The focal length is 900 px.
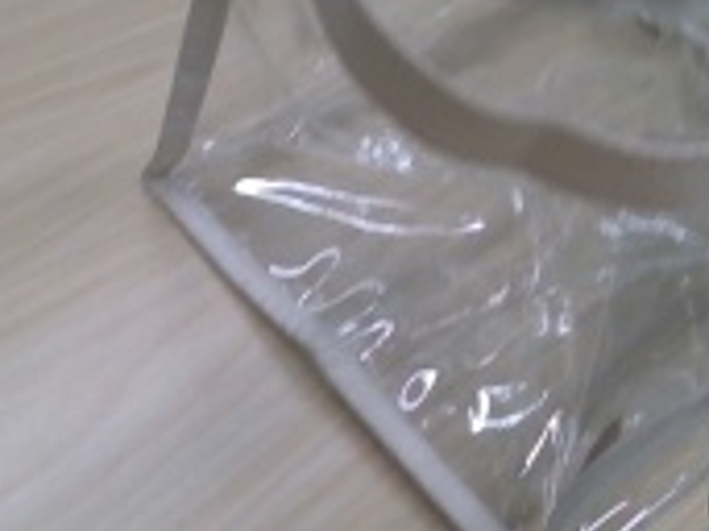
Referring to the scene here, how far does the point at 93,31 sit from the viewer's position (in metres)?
0.38

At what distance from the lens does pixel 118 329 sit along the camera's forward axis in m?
0.29

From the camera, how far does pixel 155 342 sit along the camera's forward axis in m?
0.29

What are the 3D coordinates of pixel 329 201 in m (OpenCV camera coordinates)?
(-0.011, -0.024, 0.341)

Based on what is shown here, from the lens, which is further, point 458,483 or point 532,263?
point 532,263

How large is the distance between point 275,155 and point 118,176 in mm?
61

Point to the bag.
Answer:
(615,209)

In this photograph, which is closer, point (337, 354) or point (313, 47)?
point (337, 354)

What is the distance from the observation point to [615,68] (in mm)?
405

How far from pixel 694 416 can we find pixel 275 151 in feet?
0.58

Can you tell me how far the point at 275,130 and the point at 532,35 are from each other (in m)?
0.13

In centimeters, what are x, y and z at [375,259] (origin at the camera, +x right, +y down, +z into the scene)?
(0.6, -0.2, 32.8)

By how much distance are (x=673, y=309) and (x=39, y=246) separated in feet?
0.74

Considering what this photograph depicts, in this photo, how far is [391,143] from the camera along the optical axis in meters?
0.36

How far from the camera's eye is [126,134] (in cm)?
34.6

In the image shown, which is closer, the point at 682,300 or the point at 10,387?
the point at 10,387

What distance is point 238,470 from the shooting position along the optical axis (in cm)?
27.2

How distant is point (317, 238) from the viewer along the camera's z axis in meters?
0.33
